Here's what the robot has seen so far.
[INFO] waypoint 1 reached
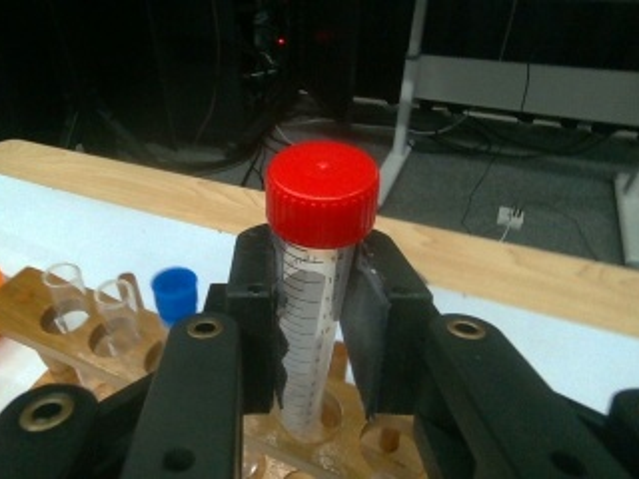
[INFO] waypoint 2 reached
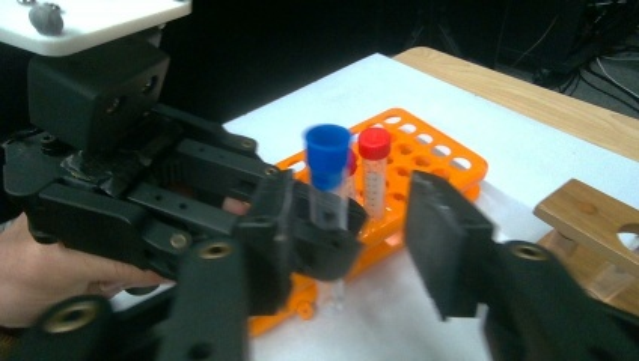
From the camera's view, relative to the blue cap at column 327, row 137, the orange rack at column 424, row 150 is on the right.
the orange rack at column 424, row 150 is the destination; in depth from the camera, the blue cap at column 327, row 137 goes farther
